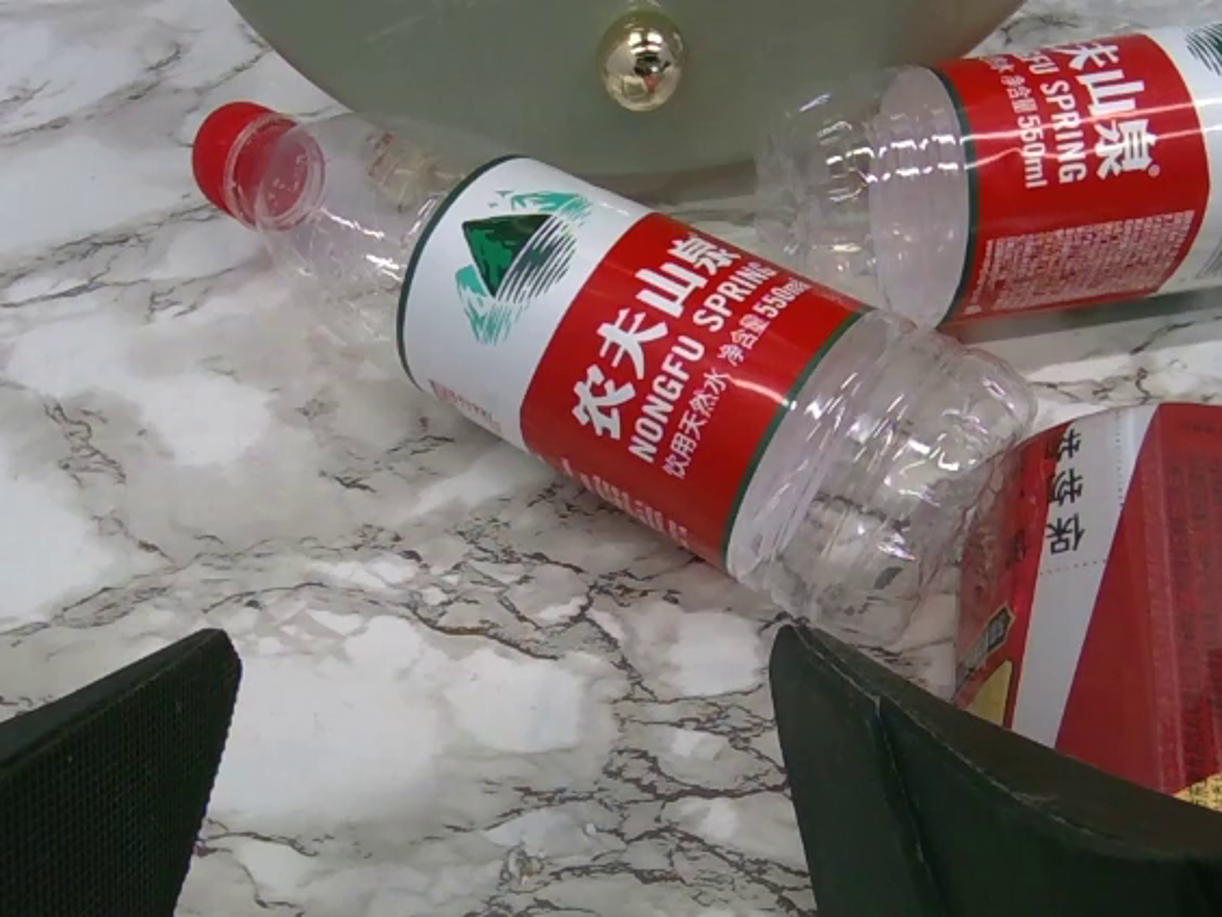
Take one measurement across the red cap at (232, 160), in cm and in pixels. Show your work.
Actual size ≈ 2.9 cm
Opposite edges: (214, 203), (257, 104)
Size in the image = √((257 − 214)² + (203 − 104)²) = 108 px
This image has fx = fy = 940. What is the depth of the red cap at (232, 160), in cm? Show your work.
Depth = focal length × actual size ÷ size in the image = 940 × 2.9 ÷ 108 = 25.2 cm
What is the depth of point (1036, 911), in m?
0.072
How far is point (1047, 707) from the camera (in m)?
0.140
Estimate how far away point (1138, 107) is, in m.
0.203
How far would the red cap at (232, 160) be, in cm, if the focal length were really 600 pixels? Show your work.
Depth = focal length × actual size ÷ size in the image = 600 × 2.9 ÷ 108 = 16.1 cm
